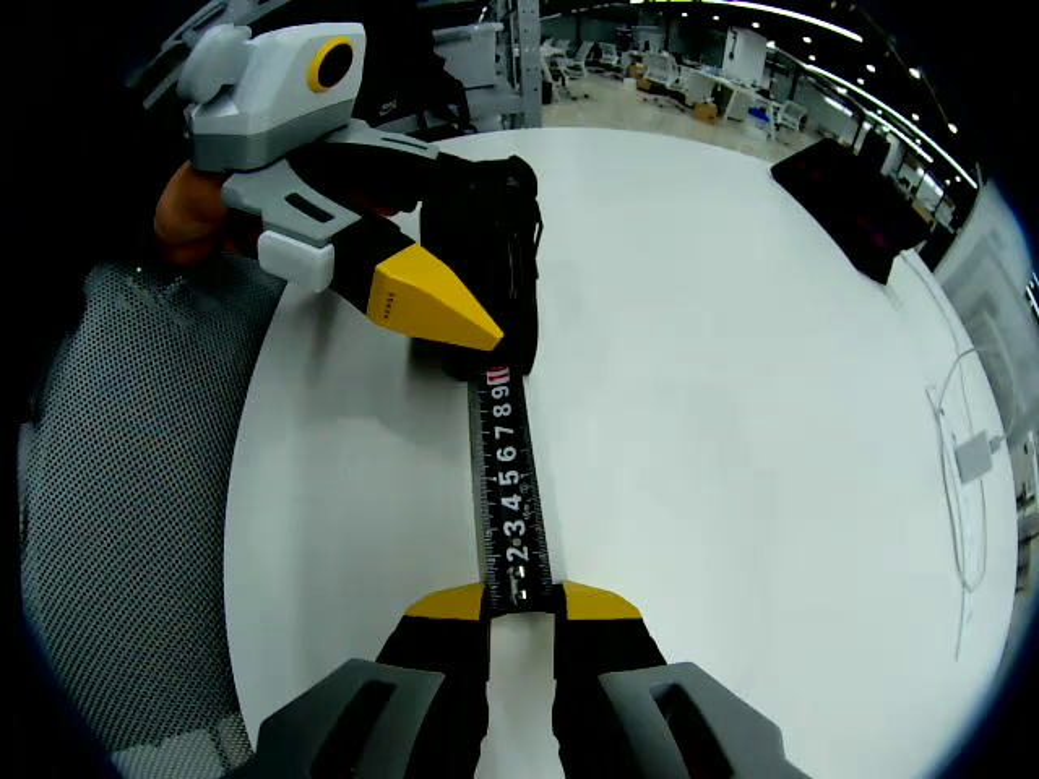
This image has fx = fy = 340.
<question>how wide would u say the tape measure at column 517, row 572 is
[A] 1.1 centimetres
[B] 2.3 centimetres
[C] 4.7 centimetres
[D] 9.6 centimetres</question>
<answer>[B]</answer>
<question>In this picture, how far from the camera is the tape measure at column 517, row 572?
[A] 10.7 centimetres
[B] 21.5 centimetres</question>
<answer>[A]</answer>
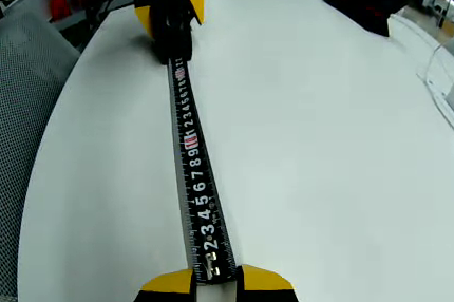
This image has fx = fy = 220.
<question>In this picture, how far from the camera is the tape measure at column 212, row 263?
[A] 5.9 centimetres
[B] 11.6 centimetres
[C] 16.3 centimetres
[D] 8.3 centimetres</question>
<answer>[B]</answer>
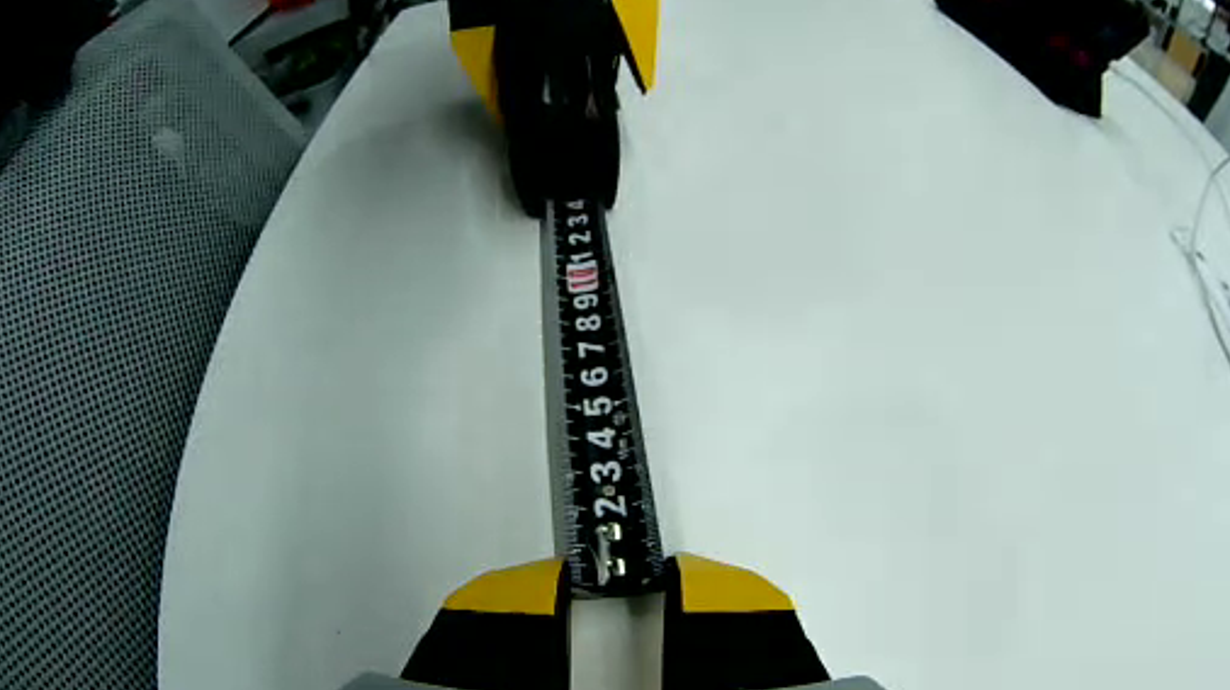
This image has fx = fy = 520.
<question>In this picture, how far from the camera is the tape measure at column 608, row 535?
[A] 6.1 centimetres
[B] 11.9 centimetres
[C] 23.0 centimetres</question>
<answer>[B]</answer>
